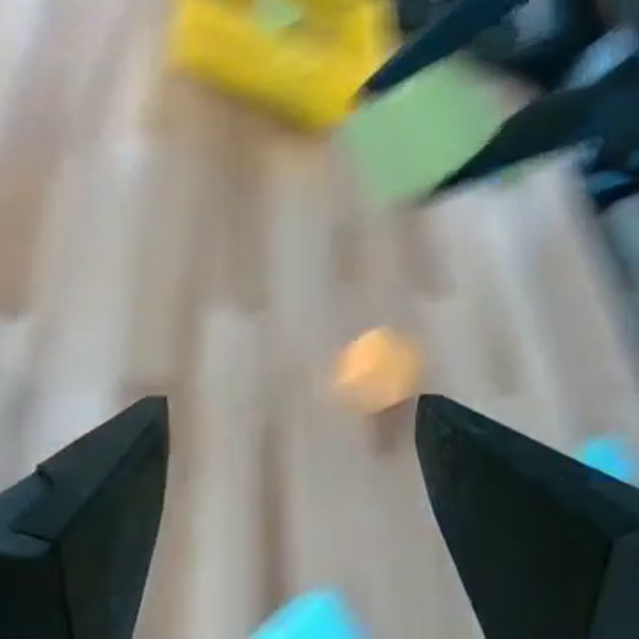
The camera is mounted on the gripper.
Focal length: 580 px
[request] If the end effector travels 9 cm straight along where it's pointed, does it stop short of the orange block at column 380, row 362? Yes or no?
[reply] yes
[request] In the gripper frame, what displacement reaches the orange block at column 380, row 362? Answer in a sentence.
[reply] It's 5.9 cm to the right, 6.8 cm down and 18.4 cm forward in the gripper's frame.
